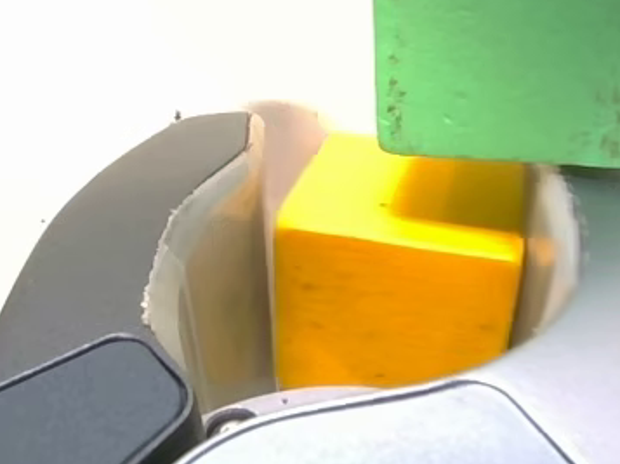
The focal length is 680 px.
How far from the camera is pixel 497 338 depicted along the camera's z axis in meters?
0.11

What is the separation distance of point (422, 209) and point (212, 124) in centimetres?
3.7

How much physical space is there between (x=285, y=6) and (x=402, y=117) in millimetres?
53

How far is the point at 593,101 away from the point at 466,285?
0.03 m

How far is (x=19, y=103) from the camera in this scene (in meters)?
0.17

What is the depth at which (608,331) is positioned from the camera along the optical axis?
69mm

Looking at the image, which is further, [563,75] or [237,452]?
[563,75]

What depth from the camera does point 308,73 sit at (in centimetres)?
14.3

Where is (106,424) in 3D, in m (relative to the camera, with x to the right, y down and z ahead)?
(-0.020, 0.019, 0.065)

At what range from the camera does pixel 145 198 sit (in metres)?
0.09

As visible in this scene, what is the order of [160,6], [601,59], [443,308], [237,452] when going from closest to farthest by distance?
1. [237,452]
2. [601,59]
3. [443,308]
4. [160,6]

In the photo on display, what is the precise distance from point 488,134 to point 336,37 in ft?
0.18

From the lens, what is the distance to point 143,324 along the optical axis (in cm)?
7.4

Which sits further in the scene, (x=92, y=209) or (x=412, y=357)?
(x=412, y=357)

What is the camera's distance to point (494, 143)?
94mm

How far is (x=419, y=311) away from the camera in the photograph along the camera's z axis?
11.1 cm

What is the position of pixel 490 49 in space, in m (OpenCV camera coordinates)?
(0.024, -0.024, 0.089)
